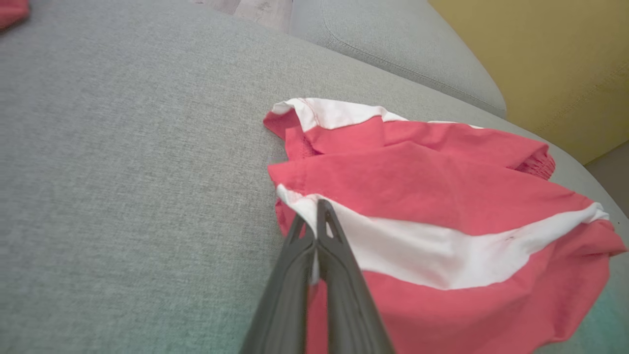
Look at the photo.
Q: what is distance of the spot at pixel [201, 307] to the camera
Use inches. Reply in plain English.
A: The range from the camera to the spot at pixel [201, 307] is 4.3 inches.
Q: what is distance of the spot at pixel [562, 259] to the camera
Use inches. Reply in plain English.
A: The range from the camera to the spot at pixel [562, 259] is 6.8 inches.
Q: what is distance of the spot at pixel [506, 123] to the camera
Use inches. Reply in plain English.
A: The range from the camera to the spot at pixel [506, 123] is 15.7 inches.
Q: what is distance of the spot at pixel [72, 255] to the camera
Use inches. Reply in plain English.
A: The range from the camera to the spot at pixel [72, 255] is 4.0 inches.
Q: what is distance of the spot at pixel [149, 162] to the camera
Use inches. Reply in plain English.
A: The range from the camera to the spot at pixel [149, 162] is 5.3 inches.
